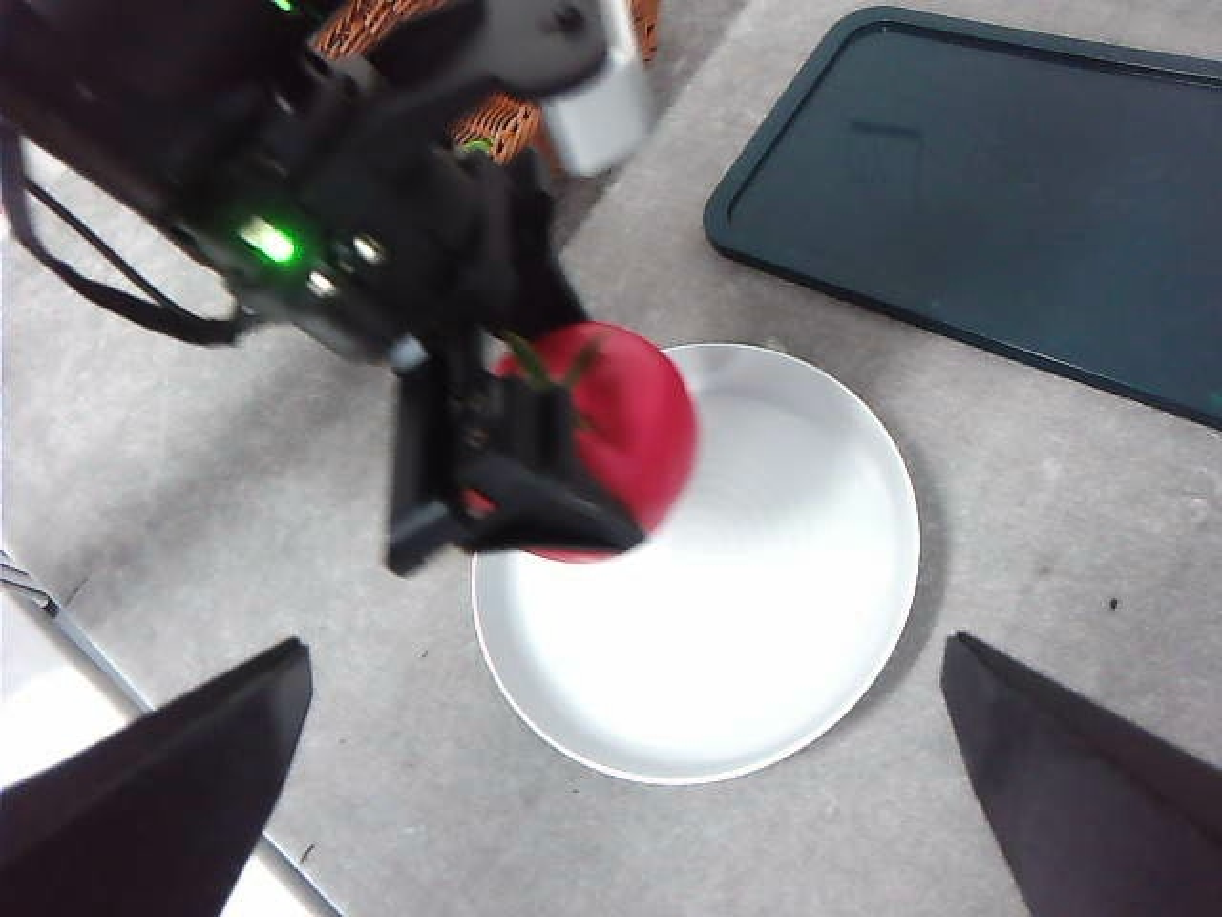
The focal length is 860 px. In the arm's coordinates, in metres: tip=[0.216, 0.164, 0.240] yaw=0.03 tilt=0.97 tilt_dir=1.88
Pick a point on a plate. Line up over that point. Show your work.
Plate: at (762, 650)
Where the gripper would land: (861, 851)
Error right in the image ≈ -0.026 m
Error up in the image ≈ 0.070 m
Image right, in the arm's axes = (cos(yaw), sin(yaw)) = (cos(0.03), sin(0.03)) = (1.000, 0.030)
Image up, in the arm's axes = (-sin(yaw), cos(yaw)) = (-0.030, 1.000)
Move = error right × image right + error up × image up = -0.026 × (1.000, 0.030) + 0.070 × (-0.030, 1.000) = (-0.028, 0.069) m
Target = tip + move = (0.216, 0.164) + (-0.028, 0.069) = (0.188, 0.233) m
Distance to move = √((-0.028)² + 0.069²) = 0.074 m
Lined up already (within 0.02 m)? 0.074 ≥ 0.02, so no
